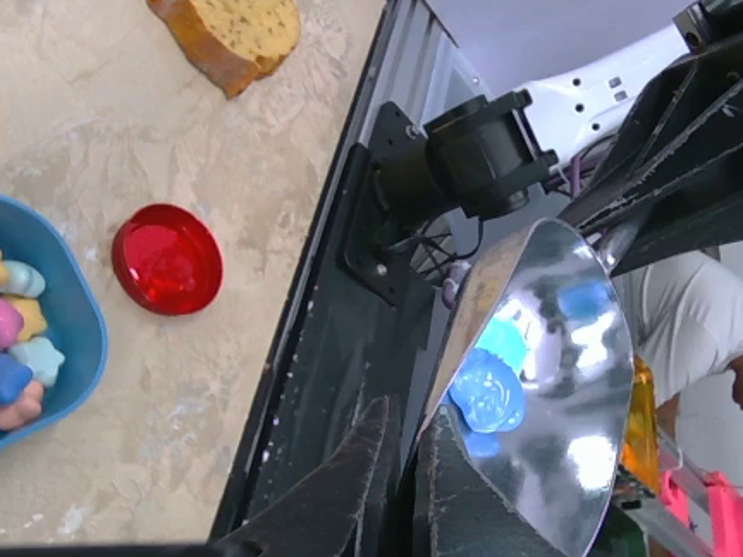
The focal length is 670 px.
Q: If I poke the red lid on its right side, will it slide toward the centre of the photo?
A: No
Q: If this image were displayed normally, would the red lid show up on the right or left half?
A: Left
